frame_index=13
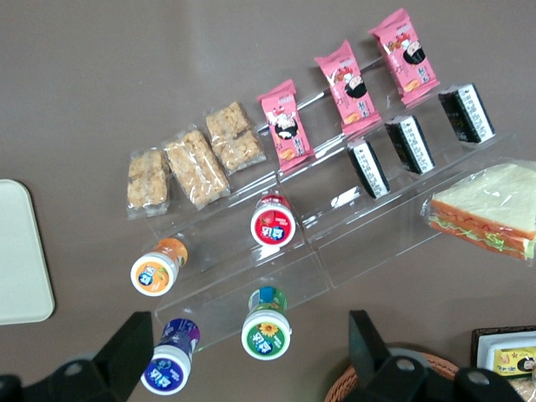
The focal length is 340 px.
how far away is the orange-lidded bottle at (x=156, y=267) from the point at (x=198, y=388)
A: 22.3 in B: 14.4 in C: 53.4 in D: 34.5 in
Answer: B
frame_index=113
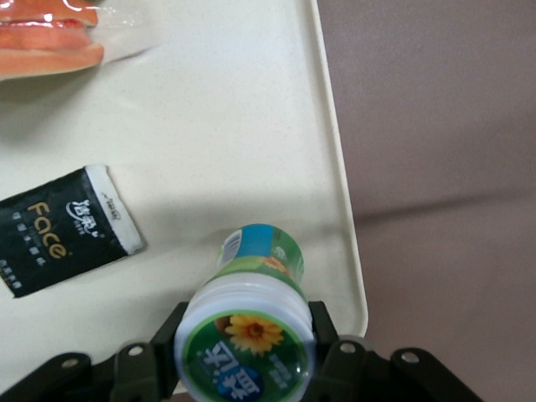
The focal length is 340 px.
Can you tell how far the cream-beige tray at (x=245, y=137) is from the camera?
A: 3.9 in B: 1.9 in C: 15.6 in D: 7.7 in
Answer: D
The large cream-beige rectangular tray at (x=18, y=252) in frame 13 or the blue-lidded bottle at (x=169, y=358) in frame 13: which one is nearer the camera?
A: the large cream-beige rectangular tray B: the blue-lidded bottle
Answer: B
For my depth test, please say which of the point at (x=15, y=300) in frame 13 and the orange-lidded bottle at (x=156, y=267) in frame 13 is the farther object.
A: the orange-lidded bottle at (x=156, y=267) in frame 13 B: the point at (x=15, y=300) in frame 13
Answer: B
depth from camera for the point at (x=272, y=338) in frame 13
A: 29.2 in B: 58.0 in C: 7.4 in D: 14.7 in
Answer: D
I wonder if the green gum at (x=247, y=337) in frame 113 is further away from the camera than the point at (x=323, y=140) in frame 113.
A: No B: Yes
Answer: A
